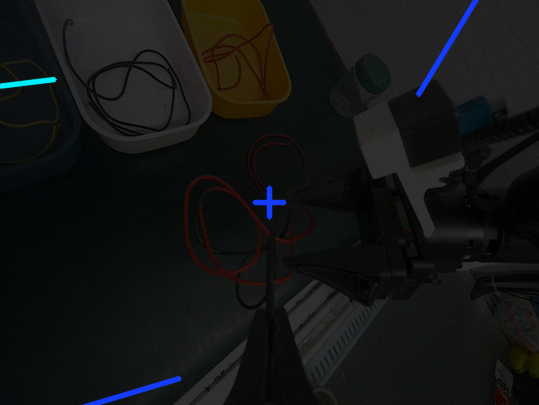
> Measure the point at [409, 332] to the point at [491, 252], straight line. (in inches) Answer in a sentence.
I get 15.1 inches.
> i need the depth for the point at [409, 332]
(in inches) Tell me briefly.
Looks like 18.5 inches.
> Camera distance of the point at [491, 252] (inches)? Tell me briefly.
6.8 inches or so.
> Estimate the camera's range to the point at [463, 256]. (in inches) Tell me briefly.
6.8 inches, roughly.
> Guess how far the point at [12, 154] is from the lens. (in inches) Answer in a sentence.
Its depth is about 10.5 inches.
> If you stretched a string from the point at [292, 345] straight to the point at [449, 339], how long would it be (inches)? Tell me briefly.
Approximately 25.0 inches.
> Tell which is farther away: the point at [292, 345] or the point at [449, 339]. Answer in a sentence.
I think the point at [449, 339].
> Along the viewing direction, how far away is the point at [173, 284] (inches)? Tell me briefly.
12.3 inches or so.
